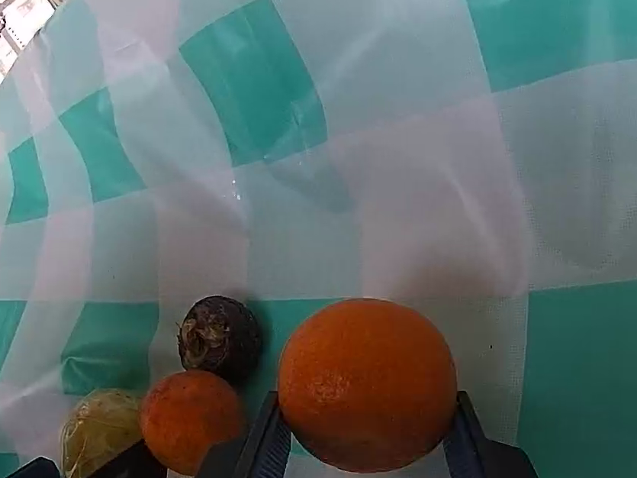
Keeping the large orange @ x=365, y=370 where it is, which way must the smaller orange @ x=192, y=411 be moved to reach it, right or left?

right

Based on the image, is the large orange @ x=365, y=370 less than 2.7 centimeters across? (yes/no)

No

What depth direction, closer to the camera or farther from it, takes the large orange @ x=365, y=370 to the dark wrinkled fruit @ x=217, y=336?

farther

